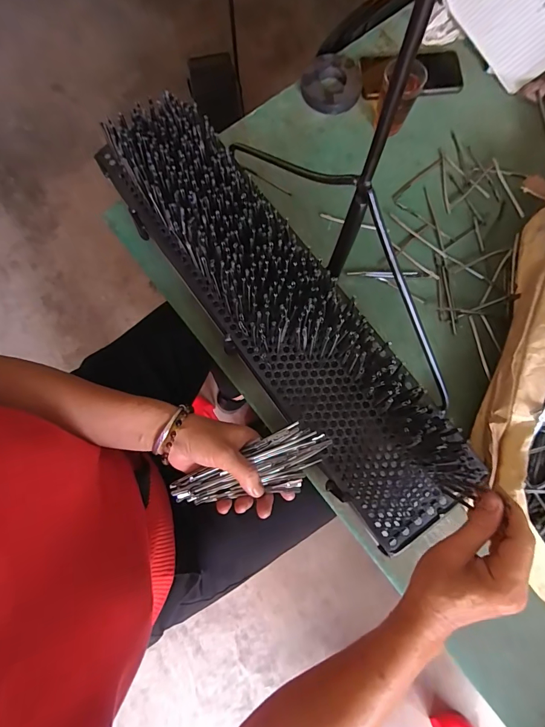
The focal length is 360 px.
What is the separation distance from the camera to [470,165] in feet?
1.85

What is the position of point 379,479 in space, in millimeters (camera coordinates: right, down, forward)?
(119, 130, 402)

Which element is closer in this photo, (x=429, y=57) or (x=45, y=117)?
(x=429, y=57)

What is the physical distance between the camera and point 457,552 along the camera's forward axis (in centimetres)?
29.5

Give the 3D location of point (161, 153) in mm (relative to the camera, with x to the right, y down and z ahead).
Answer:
(-132, -249, 427)

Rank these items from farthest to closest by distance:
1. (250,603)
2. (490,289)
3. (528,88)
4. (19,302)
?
(19,302), (250,603), (528,88), (490,289)

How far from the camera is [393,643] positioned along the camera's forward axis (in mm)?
296

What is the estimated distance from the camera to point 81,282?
123.6cm

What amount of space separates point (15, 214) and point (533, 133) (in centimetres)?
151.7

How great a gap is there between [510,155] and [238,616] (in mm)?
1202

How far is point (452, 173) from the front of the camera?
564mm

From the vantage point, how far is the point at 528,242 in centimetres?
51.0

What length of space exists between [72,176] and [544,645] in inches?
66.62

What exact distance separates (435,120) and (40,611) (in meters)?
0.77

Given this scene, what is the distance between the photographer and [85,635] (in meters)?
0.24

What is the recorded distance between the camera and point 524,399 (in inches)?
16.94

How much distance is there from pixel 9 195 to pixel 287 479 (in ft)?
5.03

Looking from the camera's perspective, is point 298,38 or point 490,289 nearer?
point 490,289

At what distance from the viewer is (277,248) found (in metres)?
0.40

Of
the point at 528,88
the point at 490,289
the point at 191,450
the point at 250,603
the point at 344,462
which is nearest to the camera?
the point at 191,450

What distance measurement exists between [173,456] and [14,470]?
134 millimetres

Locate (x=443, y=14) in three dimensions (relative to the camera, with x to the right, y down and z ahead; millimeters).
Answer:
(285, -581, 599)

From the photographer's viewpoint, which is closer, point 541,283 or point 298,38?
point 541,283
